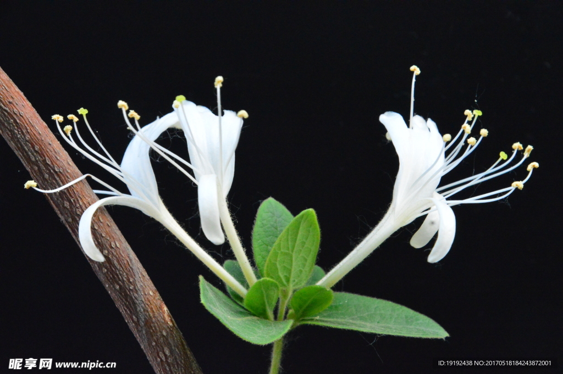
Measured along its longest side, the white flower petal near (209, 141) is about 21 millimetres.
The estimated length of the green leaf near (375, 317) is 33 millimetres.
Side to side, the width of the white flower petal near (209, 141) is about 12 millimetres.
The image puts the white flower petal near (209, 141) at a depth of 162 millimetres.
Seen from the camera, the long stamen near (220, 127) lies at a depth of 156 millimetres.
